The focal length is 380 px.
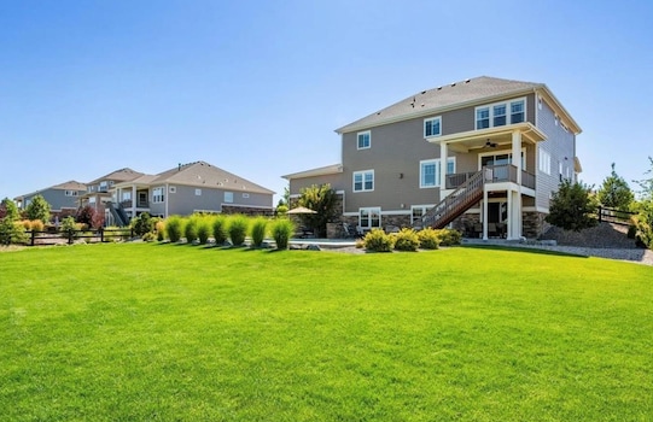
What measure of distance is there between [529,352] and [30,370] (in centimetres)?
516

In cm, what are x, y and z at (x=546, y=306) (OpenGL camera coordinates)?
(336, -147, -577)

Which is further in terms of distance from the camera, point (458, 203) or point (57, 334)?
point (458, 203)

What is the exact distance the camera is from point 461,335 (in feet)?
15.0

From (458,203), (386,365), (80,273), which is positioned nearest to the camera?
(386,365)

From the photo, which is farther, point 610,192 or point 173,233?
point 610,192

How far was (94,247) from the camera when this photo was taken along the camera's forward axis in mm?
19109

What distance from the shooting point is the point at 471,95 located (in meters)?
22.4

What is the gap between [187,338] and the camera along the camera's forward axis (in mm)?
4657

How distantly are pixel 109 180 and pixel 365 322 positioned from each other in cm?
5493

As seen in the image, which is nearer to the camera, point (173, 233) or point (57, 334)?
point (57, 334)

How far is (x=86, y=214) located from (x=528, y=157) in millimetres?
35779

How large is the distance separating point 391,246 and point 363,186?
1357 cm

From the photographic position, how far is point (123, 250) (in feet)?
57.0

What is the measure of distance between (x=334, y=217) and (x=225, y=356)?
926 inches

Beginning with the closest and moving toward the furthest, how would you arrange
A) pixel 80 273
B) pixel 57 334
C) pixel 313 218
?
pixel 57 334 < pixel 80 273 < pixel 313 218

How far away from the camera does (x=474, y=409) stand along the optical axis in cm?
298

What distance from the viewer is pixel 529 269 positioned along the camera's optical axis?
918 cm

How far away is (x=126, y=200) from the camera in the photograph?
42.3 m

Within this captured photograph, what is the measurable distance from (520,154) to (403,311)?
15997 mm

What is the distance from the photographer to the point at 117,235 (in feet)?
82.6

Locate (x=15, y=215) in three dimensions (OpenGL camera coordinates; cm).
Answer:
(-2658, -38, -3233)

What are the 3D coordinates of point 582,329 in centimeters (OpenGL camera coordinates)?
(322, -150, -474)
